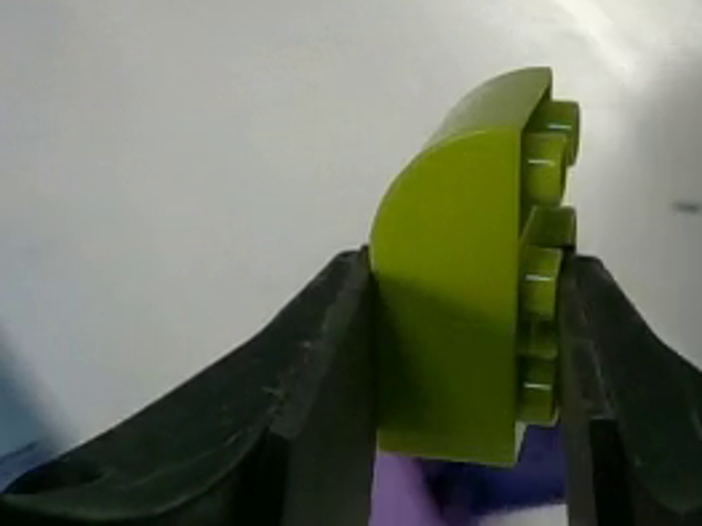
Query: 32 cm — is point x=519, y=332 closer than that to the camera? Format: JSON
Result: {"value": true}
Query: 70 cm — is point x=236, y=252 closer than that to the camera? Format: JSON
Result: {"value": true}
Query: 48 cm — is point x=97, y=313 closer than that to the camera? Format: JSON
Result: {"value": true}
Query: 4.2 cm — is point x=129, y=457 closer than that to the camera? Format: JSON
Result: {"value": false}
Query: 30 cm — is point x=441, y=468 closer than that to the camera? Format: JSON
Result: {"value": true}
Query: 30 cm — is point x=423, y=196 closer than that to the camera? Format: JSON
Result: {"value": true}
